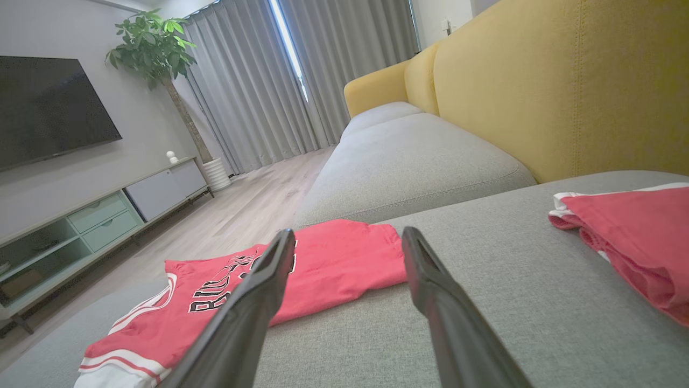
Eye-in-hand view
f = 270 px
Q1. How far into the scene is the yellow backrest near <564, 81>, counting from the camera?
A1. about 0.427 m

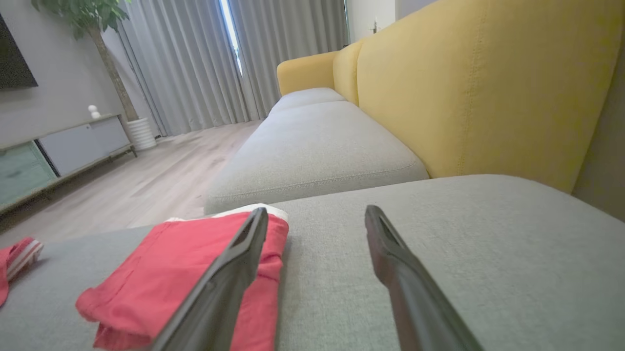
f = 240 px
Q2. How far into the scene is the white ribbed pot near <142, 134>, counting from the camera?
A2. about 2.765 m

